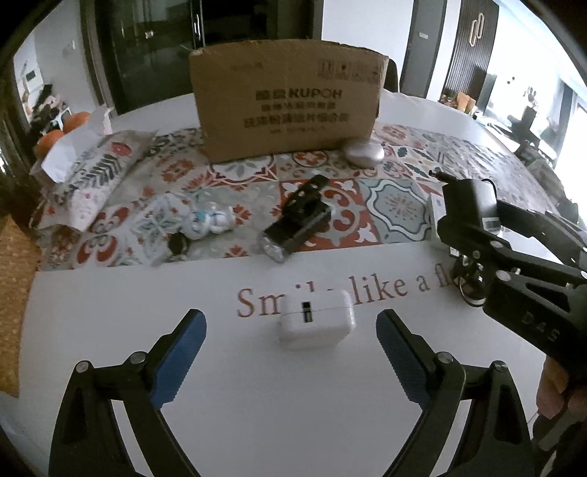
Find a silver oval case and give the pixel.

(364, 153)

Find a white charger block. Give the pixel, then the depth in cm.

(316, 324), 12 centimetres

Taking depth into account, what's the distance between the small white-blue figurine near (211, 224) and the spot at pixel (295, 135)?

16 centimetres

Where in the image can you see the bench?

No bench in view, so I can't say.

